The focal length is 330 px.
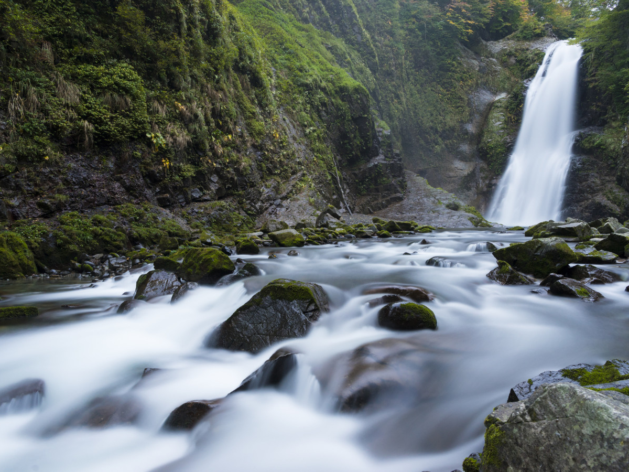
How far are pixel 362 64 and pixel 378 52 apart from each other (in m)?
3.01

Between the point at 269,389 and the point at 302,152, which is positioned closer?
the point at 269,389

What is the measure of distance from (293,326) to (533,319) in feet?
10.1

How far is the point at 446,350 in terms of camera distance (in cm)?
350

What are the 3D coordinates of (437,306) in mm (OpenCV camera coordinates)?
(1776, 1012, 4720)

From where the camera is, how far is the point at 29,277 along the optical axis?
7.16m

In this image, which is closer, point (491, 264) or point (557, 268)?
point (557, 268)

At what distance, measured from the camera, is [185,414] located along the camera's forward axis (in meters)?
2.78

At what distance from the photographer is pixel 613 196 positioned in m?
17.9

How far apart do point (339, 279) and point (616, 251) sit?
5766mm

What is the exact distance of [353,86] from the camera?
79.4 ft

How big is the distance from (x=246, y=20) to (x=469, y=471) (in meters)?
25.1

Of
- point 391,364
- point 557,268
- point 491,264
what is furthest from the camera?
point 491,264

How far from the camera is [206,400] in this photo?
3012 mm

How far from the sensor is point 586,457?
122 centimetres

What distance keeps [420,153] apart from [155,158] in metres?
24.8

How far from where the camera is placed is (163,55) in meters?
12.1

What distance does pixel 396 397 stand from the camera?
9.14ft

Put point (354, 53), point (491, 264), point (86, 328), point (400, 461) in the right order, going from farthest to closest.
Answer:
point (354, 53) → point (491, 264) → point (86, 328) → point (400, 461)

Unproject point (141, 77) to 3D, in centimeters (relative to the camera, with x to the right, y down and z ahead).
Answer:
(-587, -537, 1141)

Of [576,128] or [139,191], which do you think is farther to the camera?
[576,128]

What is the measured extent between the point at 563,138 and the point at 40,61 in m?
29.4

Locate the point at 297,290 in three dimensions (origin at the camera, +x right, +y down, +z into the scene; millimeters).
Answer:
(-216, 712, 4310)
